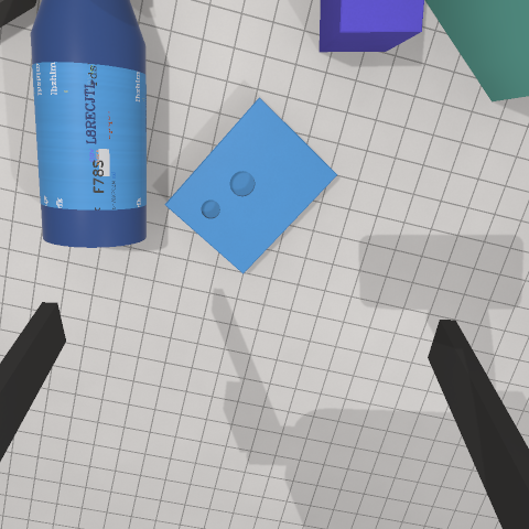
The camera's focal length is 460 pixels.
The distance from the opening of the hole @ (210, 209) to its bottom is 0.4 cm.
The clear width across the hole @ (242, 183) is 1.1 cm.
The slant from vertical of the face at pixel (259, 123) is 90°.
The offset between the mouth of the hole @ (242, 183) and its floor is 0.4 cm.
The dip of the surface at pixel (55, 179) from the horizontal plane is 27°.
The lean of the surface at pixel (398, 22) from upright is 90°.
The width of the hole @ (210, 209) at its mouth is 0.9 cm.
